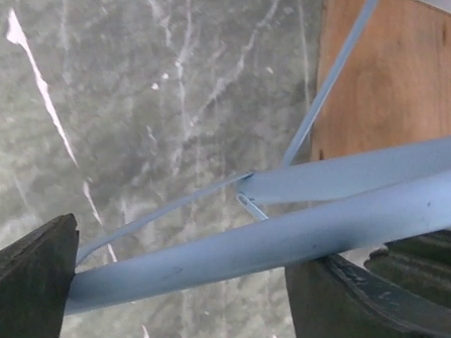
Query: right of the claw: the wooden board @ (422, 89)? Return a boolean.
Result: true
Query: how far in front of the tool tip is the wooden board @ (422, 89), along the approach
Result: About 22.1 centimeters.
